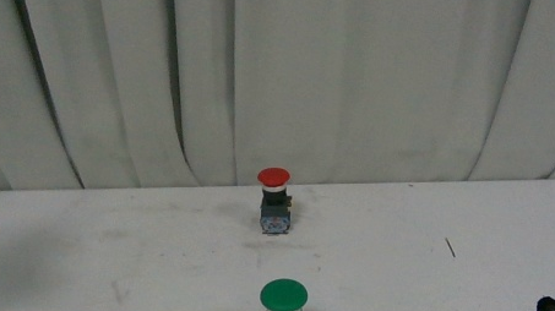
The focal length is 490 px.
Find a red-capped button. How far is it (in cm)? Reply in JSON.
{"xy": [271, 176], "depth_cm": 58.0}
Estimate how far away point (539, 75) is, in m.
0.597
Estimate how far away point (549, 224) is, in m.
0.607
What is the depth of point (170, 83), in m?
0.616
